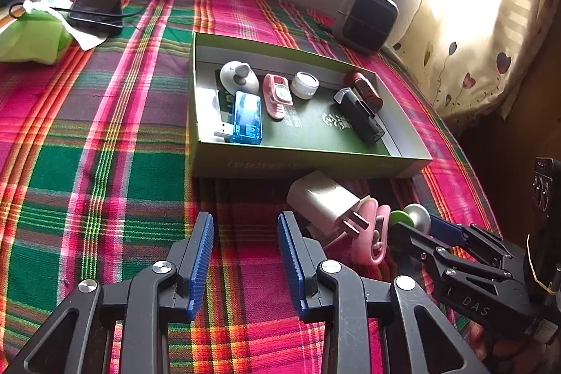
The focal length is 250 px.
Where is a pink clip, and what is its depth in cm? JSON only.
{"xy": [276, 93], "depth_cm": 21.2}
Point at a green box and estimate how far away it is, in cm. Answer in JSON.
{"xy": [313, 137], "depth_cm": 22.3}
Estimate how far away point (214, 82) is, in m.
0.233
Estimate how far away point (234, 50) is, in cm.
24.5
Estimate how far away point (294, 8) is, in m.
0.515
